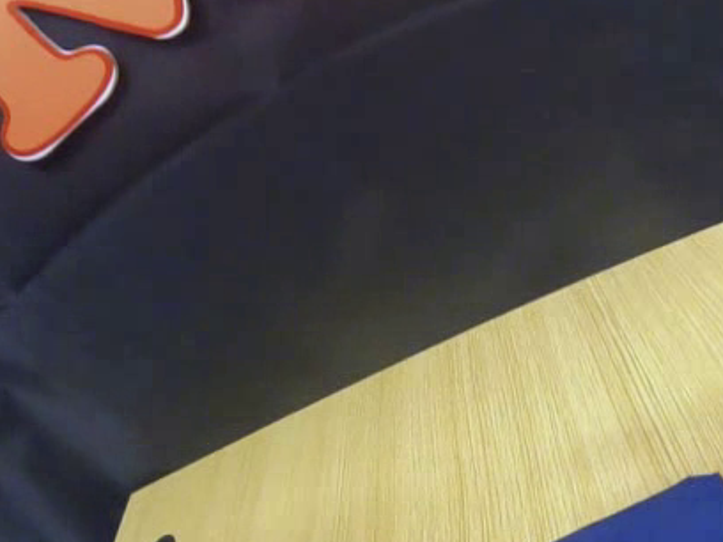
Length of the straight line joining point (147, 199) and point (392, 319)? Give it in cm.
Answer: 24.2 centimetres
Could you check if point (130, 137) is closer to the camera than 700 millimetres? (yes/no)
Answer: yes
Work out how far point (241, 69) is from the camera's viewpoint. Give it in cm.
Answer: Its depth is about 37.6 centimetres.
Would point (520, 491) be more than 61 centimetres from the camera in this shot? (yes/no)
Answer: no
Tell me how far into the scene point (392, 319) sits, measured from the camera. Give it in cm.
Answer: It's 50.1 centimetres away.
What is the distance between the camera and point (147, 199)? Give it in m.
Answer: It's roughly 0.436 metres from the lens.
